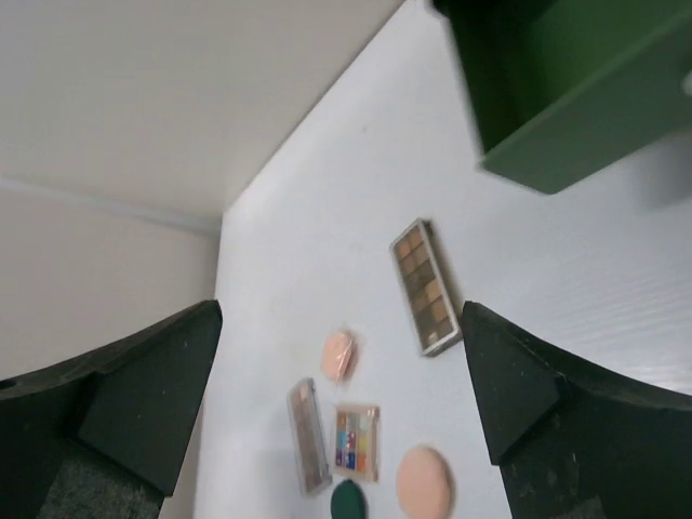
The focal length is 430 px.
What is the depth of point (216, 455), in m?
0.77
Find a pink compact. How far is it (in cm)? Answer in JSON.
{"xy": [338, 354], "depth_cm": 49.3}
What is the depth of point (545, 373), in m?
0.09
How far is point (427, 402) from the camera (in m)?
0.38
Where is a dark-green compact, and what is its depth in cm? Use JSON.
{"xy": [348, 503], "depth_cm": 42.6}
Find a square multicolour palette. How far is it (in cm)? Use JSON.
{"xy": [357, 441], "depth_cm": 44.3}
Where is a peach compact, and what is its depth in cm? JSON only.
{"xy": [424, 481], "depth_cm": 35.5}
